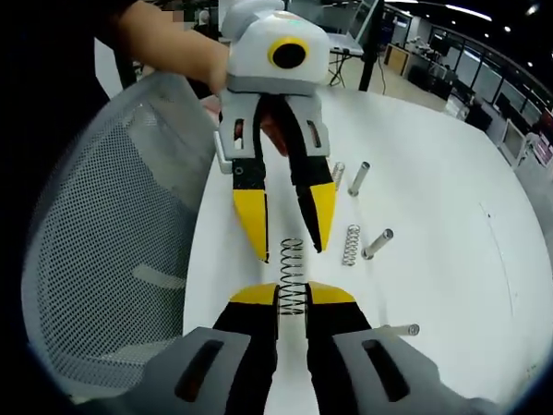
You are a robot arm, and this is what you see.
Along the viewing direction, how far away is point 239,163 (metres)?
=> 0.128 m
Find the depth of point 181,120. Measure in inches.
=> 10.2 in
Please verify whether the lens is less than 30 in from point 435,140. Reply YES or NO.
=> YES
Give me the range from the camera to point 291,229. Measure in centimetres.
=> 23.7 cm
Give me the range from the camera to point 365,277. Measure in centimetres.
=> 20.0 cm
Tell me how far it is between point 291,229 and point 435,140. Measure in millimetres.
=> 484 mm
